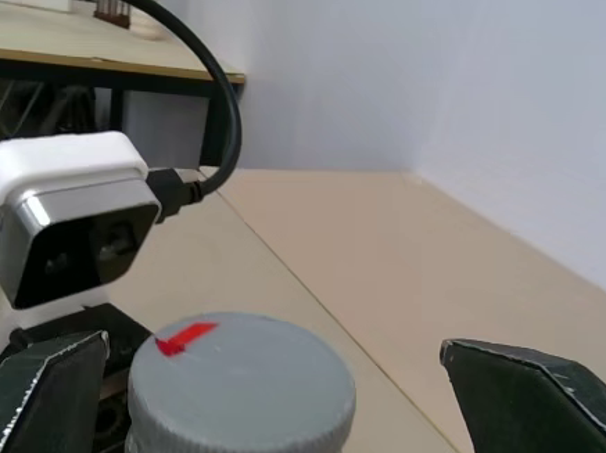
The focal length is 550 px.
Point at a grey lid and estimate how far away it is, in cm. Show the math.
Position in the image: (248, 406)
Edge pixels: (129, 398), (354, 398)
Apparent size = 354 - 129 = 225 px
Actual size ≈ 4.5 cm
Distance = focal length · actual size / apparent size = 550 · 4.5 / 225 = 11.0 cm
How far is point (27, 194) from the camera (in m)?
0.132
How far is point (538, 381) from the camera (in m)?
0.075
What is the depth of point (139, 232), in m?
0.156
